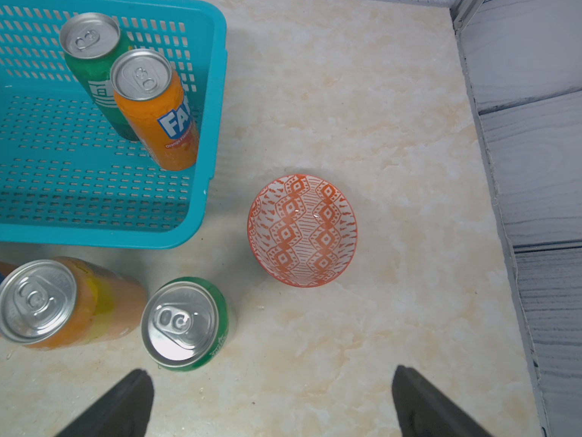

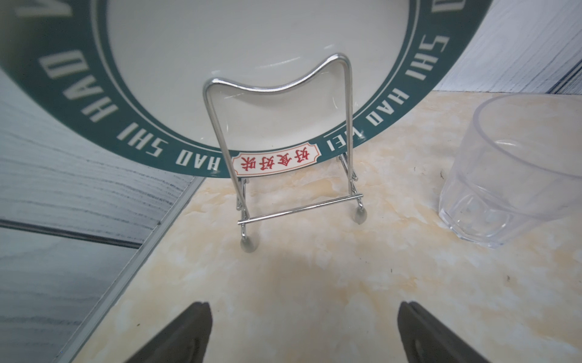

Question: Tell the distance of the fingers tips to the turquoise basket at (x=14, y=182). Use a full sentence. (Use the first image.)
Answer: The separation between the fingertips and the turquoise basket at (x=14, y=182) measures 40.2 centimeters.

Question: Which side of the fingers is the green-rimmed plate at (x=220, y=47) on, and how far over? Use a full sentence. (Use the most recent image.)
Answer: Relative to the jaws, the side-to-side position of the green-rimmed plate at (x=220, y=47) is 3.5 centimeters left.

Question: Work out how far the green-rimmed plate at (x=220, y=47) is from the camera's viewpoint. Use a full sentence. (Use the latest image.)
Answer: From the lens, the green-rimmed plate at (x=220, y=47) is about 9.2 centimeters away.

